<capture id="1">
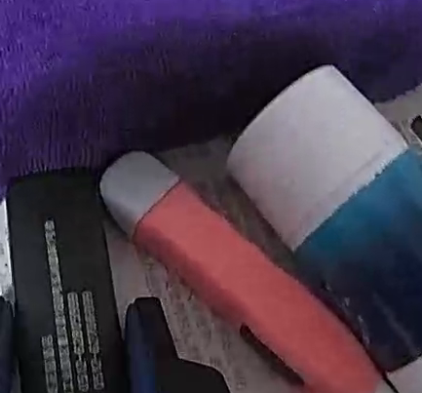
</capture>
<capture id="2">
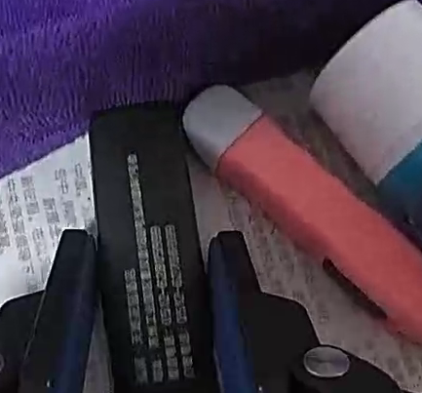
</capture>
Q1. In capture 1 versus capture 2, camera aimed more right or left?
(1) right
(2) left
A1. (1) right

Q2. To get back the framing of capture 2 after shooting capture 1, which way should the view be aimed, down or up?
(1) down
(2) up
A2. (1) down

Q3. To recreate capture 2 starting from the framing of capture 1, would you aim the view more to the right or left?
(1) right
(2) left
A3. (2) left

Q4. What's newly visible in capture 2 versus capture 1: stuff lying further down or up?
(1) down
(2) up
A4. (1) down

